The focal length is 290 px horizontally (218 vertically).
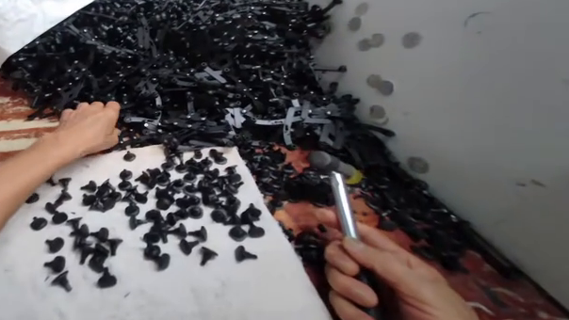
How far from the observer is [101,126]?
0.30 meters

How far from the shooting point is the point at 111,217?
0.29m

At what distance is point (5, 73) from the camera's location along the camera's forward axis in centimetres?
40.3

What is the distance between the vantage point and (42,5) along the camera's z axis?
285mm

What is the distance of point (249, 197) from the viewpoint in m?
0.36

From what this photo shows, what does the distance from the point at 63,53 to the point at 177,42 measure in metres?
0.20

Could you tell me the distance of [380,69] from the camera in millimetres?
457

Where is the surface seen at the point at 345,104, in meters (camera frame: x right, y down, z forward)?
(0.088, -0.109, 0.504)

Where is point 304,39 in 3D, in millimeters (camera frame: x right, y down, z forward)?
(49, -277, 542)

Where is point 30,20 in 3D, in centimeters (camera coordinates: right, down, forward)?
(-34.1, -25.5, 28.3)

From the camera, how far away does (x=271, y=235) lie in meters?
0.34

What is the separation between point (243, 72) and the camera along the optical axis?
43.4 cm

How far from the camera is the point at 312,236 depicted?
1.242 feet
